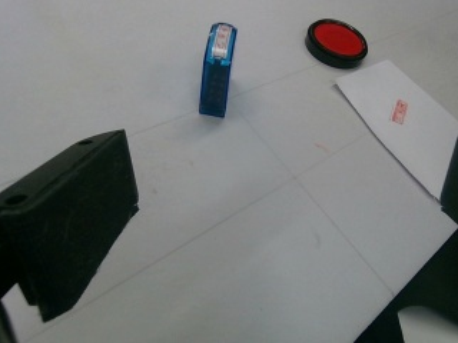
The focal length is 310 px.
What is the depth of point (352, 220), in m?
0.229
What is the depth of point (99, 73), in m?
0.250
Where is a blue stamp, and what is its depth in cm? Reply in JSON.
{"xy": [218, 69], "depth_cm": 21.7}
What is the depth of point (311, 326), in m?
0.183
